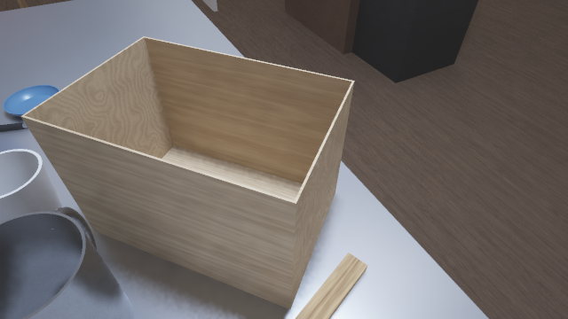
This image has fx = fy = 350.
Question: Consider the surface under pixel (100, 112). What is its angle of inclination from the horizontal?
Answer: 90°

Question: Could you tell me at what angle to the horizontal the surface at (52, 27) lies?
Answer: 0°

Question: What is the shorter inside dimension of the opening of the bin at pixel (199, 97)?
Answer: 15.8 cm

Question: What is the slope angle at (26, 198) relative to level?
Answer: 83°

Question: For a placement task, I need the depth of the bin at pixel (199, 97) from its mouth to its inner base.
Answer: 16.5 cm

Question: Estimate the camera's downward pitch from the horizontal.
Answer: 44°

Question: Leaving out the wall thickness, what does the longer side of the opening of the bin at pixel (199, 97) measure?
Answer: 24.1 cm

